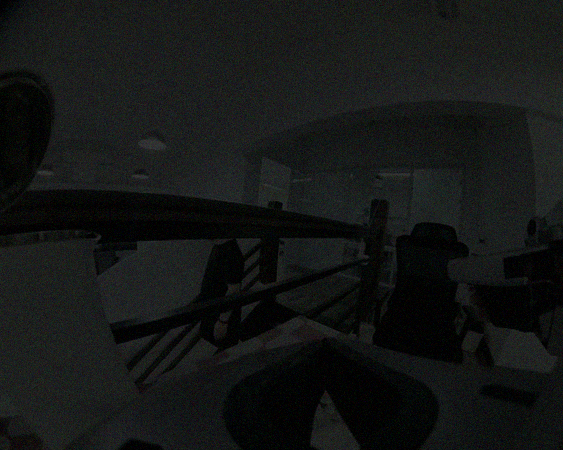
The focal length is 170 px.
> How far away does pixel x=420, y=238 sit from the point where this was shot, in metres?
0.99 metres
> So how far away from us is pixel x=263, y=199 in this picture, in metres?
3.93 metres
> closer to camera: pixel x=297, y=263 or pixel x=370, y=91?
Pixel x=370, y=91
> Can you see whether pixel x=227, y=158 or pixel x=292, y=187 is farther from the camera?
Pixel x=292, y=187
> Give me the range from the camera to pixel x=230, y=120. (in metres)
3.08 metres
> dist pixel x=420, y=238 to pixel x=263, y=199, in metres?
3.31 metres
